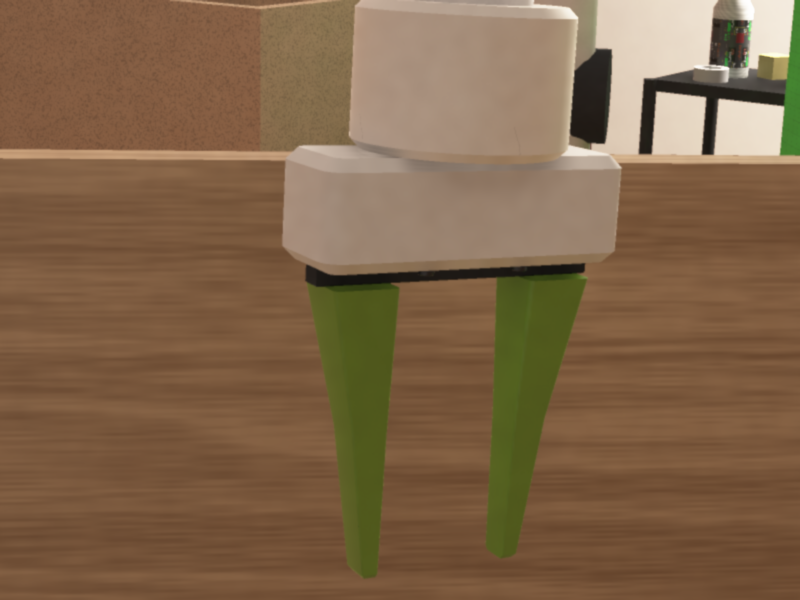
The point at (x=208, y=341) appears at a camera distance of 68.5 cm.
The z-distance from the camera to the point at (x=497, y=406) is 53.8 cm.
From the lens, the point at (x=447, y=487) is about 71.6 cm away.
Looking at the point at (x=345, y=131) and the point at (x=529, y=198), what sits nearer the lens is the point at (x=529, y=198).
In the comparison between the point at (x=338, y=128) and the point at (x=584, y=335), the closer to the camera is the point at (x=584, y=335).
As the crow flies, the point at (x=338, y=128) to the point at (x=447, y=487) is 37.1 cm.
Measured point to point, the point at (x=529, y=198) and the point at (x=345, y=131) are 54.4 cm apart.
